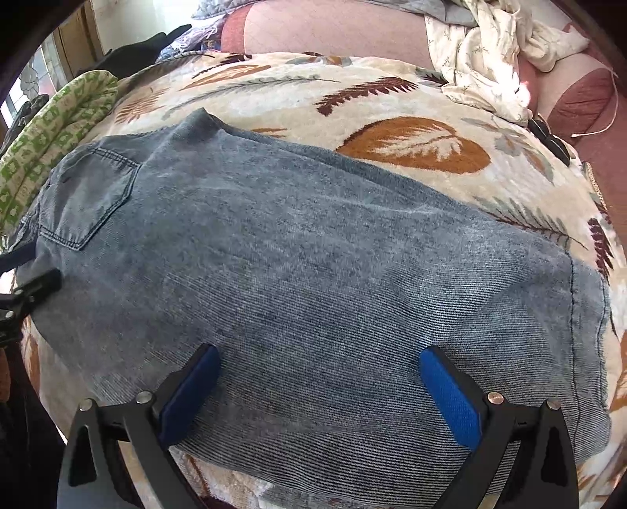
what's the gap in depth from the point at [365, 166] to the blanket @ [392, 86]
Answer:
Roughly 104 mm.
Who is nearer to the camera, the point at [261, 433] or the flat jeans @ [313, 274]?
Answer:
The point at [261, 433].
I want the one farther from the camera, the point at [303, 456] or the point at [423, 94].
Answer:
The point at [423, 94].
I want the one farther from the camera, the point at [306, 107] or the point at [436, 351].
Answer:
The point at [306, 107].
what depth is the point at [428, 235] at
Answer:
Roughly 132 mm.
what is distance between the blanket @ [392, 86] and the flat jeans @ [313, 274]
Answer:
Roughly 341 mm.
